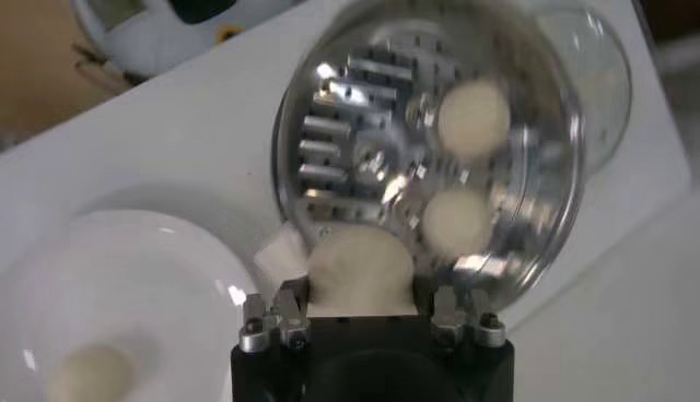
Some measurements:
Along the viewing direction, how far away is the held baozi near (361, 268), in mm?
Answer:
Measured from the camera, the held baozi near (361, 268) is 232 millimetres away.
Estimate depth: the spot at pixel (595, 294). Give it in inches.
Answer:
In camera coordinates, the spot at pixel (595, 294) has a depth of 25.9 inches.
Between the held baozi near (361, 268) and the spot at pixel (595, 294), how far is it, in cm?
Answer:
The estimated distance from the held baozi near (361, 268) to the spot at pixel (595, 294) is 62.5 centimetres.
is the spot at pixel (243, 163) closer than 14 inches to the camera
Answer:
no
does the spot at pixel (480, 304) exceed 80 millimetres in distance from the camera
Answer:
yes
